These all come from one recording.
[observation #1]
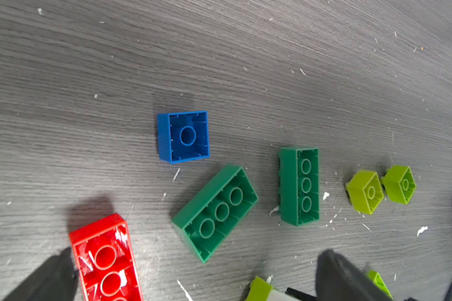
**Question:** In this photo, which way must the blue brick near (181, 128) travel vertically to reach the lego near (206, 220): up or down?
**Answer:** down

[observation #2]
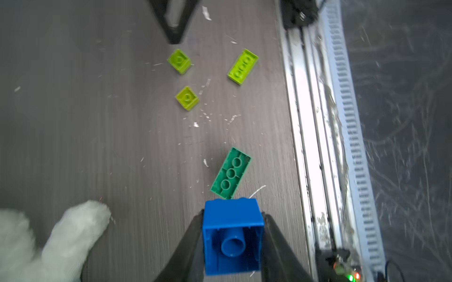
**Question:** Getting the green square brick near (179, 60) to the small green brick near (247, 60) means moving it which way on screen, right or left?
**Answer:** right

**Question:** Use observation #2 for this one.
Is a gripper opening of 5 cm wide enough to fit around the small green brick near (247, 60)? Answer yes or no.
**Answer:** yes

